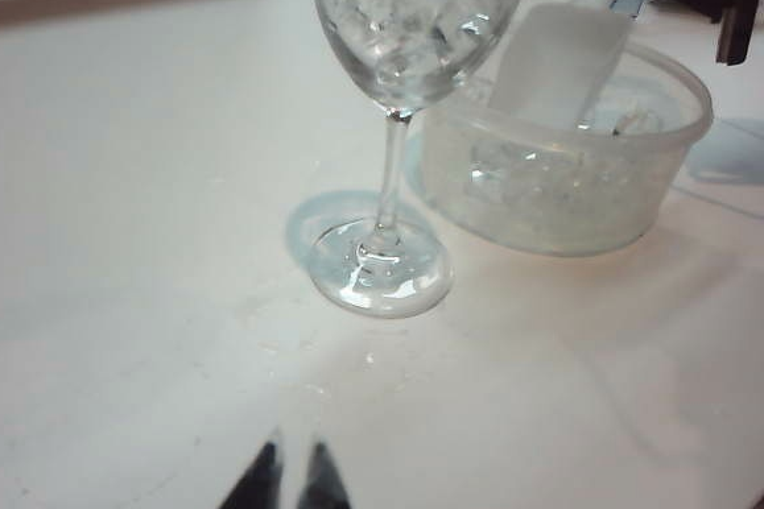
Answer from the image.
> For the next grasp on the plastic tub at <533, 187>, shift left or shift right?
Right.
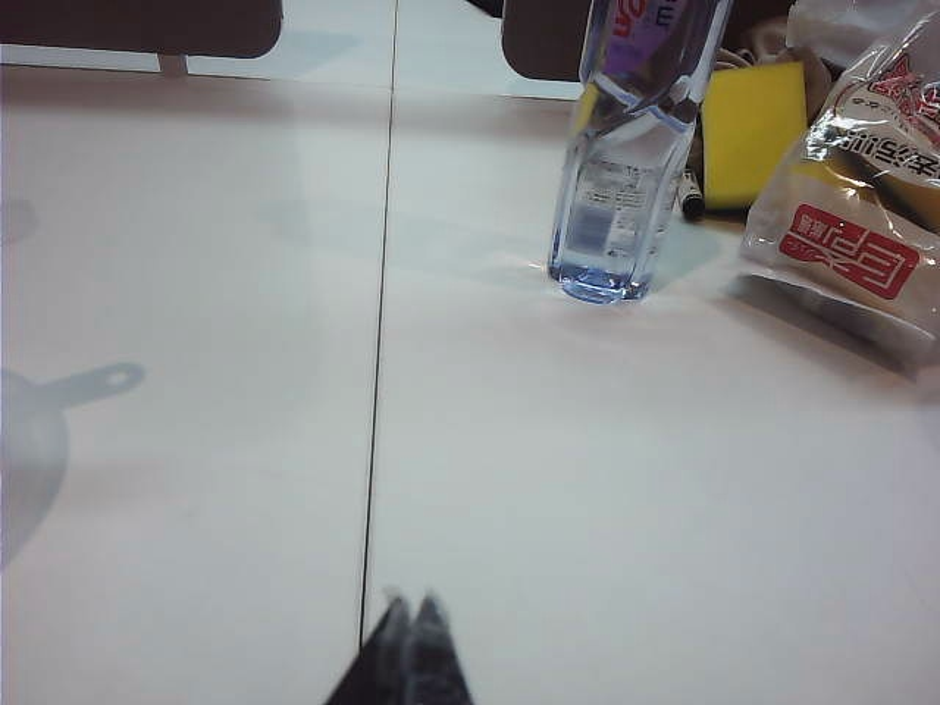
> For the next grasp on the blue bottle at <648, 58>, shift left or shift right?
Right.
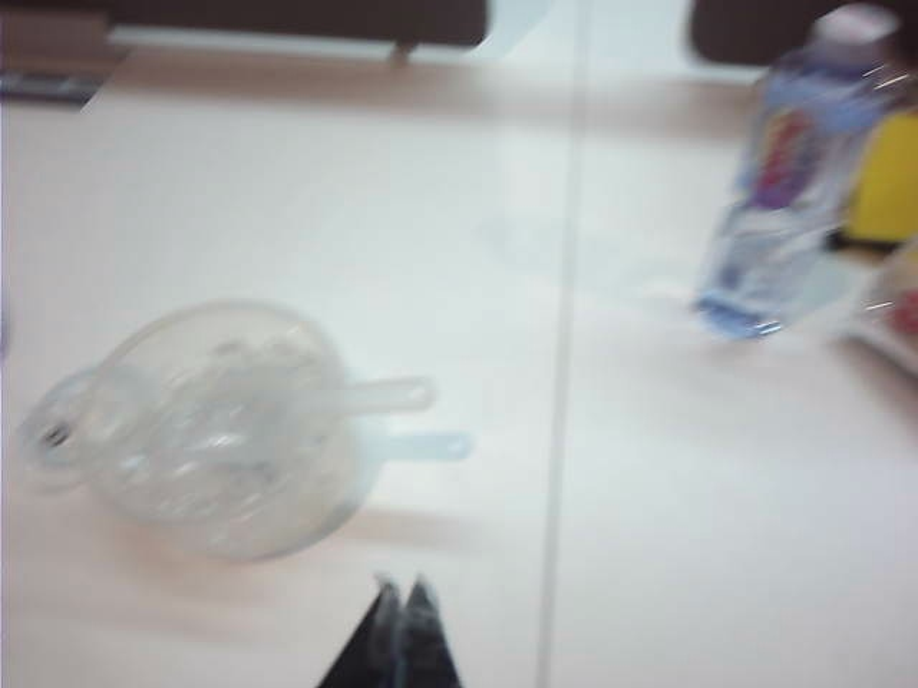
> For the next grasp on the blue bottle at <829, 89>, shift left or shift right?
Right.
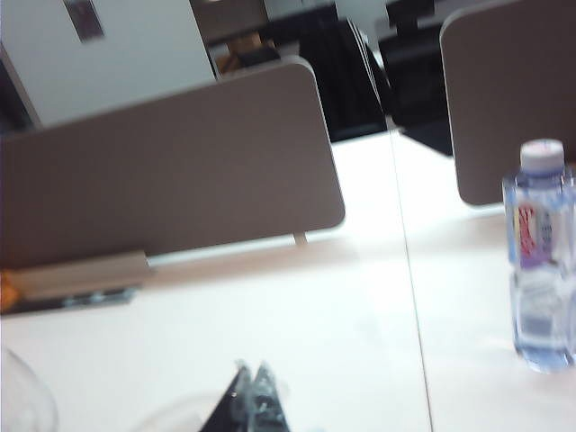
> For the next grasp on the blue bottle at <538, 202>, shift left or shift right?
Right.
